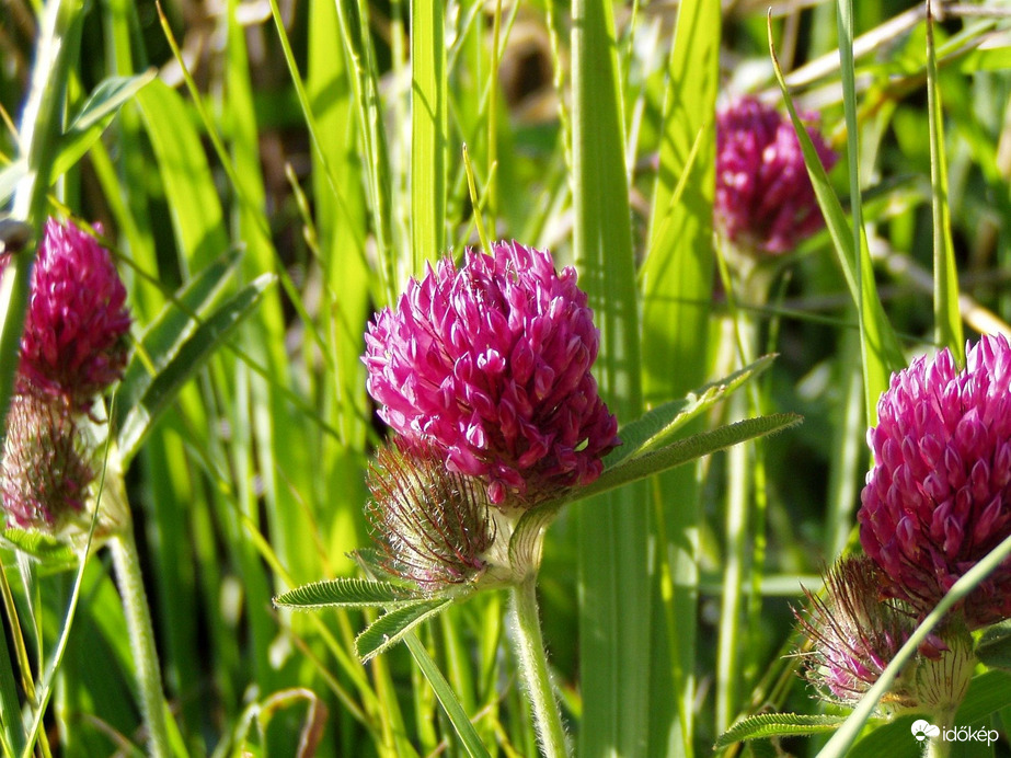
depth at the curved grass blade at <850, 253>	19.3 centimetres
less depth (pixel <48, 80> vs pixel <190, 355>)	pixel <48, 80>
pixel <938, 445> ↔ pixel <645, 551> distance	5.4 centimetres
